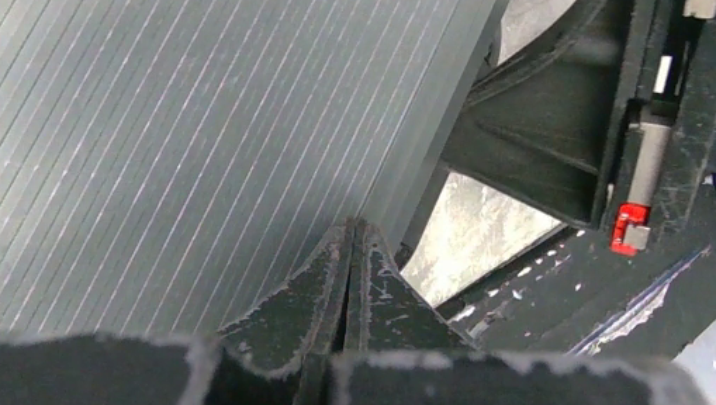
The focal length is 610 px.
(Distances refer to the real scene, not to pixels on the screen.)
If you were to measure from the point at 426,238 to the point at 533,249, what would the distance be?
0.231ft

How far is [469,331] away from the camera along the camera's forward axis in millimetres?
304

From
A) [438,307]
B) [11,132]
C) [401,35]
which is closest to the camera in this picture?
[11,132]

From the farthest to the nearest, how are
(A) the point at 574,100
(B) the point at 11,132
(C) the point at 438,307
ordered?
(C) the point at 438,307
(A) the point at 574,100
(B) the point at 11,132

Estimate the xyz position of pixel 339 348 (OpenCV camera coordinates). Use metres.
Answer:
(-0.002, 0.019, 0.083)

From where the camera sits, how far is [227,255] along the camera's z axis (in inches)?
5.34

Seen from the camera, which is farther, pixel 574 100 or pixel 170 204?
pixel 574 100

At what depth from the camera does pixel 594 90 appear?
18.9cm

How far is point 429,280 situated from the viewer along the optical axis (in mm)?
288

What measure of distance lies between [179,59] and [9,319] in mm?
60

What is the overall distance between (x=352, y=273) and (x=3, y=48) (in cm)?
7.6

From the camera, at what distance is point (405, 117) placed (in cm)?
15.1

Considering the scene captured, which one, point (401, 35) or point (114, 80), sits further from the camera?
point (401, 35)

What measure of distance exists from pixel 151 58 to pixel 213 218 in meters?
0.036

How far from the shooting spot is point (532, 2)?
0.292 m

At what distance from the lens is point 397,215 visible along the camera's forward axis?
154mm

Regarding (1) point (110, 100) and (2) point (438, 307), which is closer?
(1) point (110, 100)

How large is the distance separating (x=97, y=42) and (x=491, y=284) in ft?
0.768

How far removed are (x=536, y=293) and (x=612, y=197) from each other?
0.142 m

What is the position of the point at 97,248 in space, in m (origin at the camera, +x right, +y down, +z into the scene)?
(-0.052, 0.009, 0.124)

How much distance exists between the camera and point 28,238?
0.118 meters

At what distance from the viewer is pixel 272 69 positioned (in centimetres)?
13.4

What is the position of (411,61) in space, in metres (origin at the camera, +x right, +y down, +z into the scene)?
(0.013, -0.035, 0.150)
